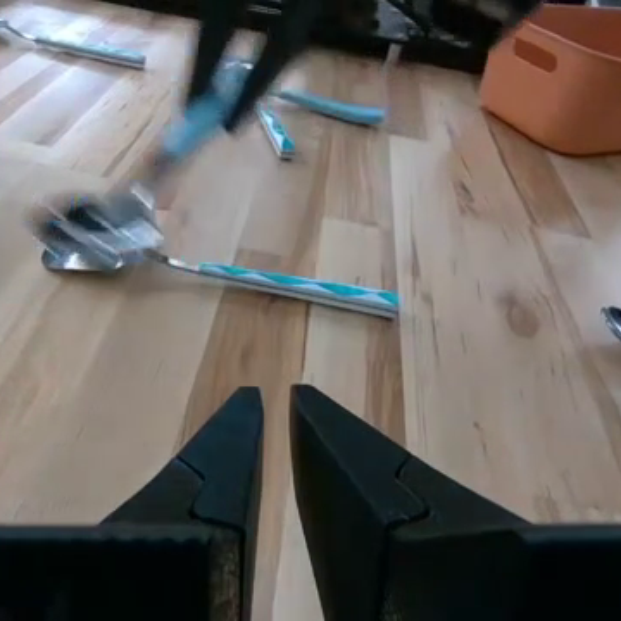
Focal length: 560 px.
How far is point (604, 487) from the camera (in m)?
0.216
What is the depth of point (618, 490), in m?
0.216
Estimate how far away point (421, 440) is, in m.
0.222
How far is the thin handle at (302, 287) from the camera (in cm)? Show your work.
Physical span ≈ 9.9 cm
Edges: (197, 266), (397, 306)
Apparent span = √((397 − 197)² + (306 − 266)²) = 204 px
Depth = focal length × physical span ÷ apparent span = 560 × 9.9 ÷ 204 = 27.2 cm
